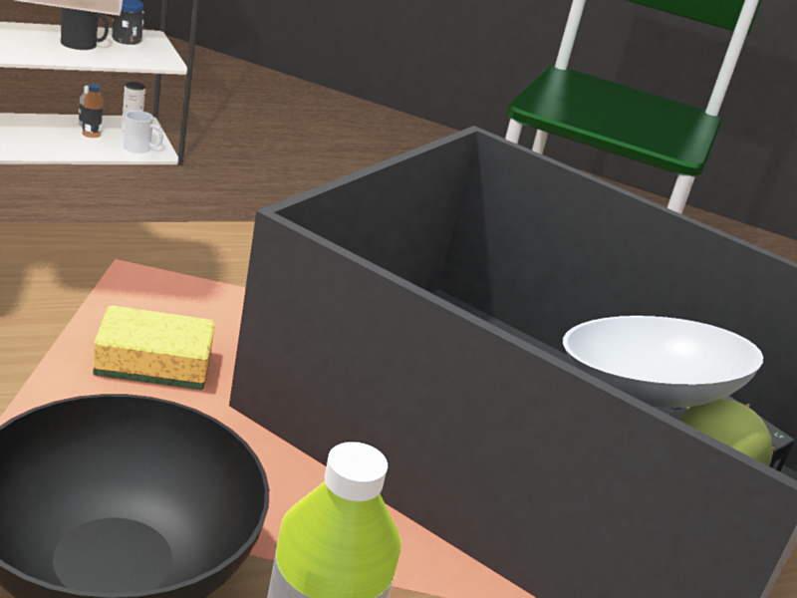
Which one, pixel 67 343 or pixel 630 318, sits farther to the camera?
pixel 67 343

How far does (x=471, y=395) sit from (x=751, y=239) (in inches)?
104.81

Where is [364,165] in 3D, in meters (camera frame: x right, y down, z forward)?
(-0.098, -0.378, 3.073)

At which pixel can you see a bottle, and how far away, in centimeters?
[340, 533], 54.1 centimeters

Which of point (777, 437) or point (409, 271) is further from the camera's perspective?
point (409, 271)

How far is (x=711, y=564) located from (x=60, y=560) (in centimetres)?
39.3

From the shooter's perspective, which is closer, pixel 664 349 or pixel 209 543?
pixel 209 543

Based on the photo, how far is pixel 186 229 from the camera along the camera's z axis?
41.96 inches

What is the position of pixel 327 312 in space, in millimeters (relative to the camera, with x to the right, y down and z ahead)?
(-49, 9, 745)

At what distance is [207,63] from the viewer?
3.547 metres

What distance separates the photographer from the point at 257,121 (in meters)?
3.206

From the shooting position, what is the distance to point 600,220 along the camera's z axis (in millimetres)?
931

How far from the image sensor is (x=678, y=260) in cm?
90.2

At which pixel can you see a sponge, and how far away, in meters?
[153,348], 0.827 meters

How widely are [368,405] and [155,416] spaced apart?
144 mm

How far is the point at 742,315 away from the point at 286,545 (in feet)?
1.603

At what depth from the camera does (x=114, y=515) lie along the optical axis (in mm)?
705

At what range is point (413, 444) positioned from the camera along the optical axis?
739mm

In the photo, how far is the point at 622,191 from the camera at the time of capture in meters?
0.913
